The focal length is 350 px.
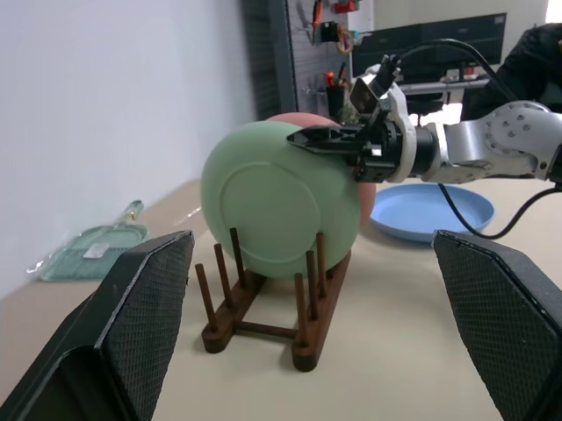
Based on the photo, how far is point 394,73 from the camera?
329mm

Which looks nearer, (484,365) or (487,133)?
(484,365)

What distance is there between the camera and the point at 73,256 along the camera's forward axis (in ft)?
1.800

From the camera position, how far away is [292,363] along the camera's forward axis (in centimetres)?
32.0

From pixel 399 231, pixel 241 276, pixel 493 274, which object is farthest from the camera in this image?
pixel 399 231

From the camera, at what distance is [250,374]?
1.031ft

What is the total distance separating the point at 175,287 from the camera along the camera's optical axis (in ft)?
0.284

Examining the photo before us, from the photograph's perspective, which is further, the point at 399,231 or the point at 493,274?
the point at 399,231

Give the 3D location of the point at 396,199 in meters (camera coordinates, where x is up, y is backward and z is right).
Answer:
(0.029, -0.621, 0.208)

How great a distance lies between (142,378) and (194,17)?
101.1 cm

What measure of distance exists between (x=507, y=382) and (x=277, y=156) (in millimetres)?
293

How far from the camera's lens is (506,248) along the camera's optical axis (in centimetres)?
7.8

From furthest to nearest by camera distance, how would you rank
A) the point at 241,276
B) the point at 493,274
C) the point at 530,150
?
the point at 241,276 > the point at 530,150 > the point at 493,274

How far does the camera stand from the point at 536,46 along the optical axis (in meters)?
1.045

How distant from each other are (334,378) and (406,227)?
29.4 centimetres

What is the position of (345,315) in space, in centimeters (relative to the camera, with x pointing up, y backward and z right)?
(-10.7, -37.1, 7.0)

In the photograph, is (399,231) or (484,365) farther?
(399,231)

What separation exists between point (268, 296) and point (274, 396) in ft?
0.449

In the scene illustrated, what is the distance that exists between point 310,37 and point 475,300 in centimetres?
119.2

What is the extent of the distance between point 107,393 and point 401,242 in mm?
483

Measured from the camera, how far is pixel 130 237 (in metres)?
0.581

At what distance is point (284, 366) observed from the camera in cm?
31.8

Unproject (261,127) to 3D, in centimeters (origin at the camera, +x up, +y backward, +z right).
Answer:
(8.9, -35.0, -1.9)
